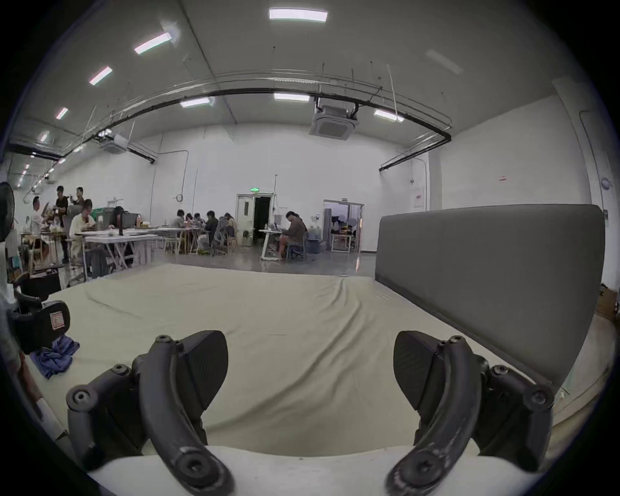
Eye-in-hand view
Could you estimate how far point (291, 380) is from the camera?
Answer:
about 35.9 cm
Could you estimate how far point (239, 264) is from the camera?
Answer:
about 385.9 cm
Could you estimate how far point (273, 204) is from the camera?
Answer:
about 690.6 cm
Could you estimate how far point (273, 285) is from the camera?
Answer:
about 108.1 cm
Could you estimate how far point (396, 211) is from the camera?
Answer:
about 748.6 cm
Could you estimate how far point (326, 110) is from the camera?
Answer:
about 321.1 cm
